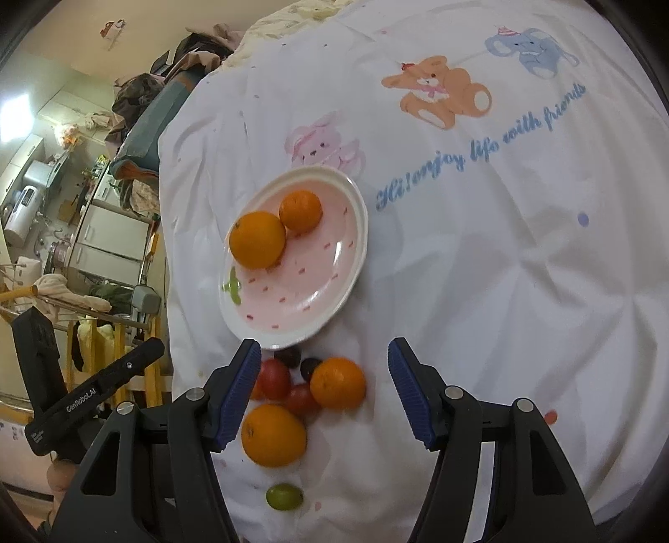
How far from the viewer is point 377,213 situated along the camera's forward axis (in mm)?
219

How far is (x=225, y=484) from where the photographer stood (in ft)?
0.70

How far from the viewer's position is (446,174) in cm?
17.8

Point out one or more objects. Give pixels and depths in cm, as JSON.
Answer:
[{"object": "small mandarin", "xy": [300, 211], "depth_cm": 24.9}, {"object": "loose mandarin", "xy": [338, 382], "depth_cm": 17.3}, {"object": "pink strawberry-print plate", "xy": [338, 301], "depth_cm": 19.9}, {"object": "green grape", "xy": [284, 496], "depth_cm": 16.8}]

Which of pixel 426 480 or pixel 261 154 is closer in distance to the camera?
pixel 426 480

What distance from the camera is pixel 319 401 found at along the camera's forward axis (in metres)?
0.18

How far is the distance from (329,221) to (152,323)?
4.905 feet

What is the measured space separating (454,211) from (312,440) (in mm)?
224

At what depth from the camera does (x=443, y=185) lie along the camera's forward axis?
0.18 metres

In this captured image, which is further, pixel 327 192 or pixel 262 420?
pixel 327 192

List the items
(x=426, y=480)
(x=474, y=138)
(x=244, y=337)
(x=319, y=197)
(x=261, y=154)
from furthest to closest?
(x=261, y=154)
(x=319, y=197)
(x=244, y=337)
(x=474, y=138)
(x=426, y=480)

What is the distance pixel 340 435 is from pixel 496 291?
0.16 meters

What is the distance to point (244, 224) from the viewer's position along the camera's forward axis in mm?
253

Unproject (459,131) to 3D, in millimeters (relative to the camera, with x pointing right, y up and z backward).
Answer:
(124, 135, -185)

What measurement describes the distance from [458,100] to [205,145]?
49.0cm

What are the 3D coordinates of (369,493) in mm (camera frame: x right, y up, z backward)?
(33, -158, -138)

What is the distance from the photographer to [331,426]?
192 mm

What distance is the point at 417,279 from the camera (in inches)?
6.94
